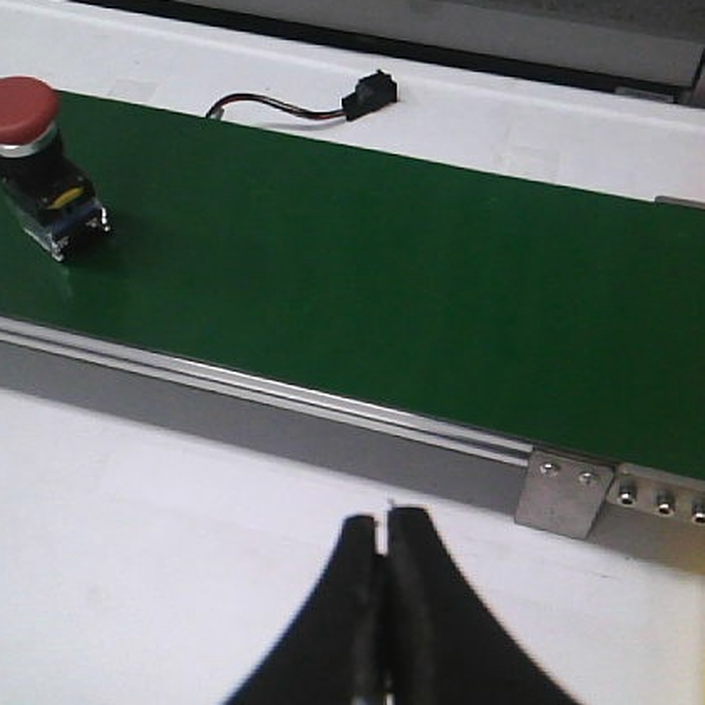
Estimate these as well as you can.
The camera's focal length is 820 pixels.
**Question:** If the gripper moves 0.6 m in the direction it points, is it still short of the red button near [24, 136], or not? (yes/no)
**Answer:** no

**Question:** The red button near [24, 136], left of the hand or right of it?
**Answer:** left

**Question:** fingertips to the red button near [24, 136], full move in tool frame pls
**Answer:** 0.148 m to the left, 0.034 m up, 0.247 m forward

